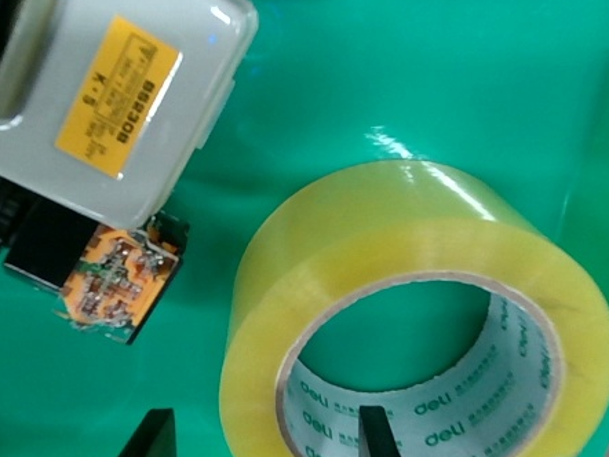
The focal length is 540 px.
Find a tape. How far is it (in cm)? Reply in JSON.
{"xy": [506, 417], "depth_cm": 17.1}
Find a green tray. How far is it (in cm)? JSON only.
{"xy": [542, 47], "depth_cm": 15.4}
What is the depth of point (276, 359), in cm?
14.1
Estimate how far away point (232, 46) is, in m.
0.107
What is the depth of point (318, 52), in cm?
15.1
